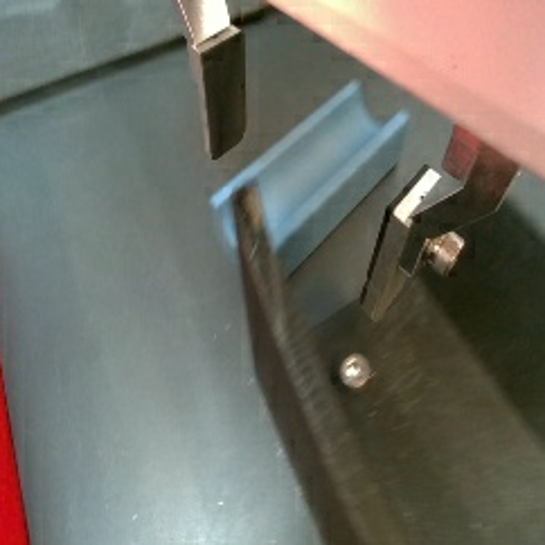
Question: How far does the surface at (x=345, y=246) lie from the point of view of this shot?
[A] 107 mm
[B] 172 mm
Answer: B

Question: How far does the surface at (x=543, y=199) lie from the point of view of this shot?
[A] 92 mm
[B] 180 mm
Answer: B

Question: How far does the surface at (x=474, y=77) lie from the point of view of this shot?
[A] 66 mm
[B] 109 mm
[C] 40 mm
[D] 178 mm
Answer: A

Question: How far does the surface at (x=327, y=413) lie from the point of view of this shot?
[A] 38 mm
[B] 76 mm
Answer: B

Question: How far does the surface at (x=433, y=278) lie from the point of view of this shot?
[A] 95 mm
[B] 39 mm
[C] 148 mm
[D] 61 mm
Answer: C

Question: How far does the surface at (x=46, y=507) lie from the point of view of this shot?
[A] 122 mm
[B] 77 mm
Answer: A

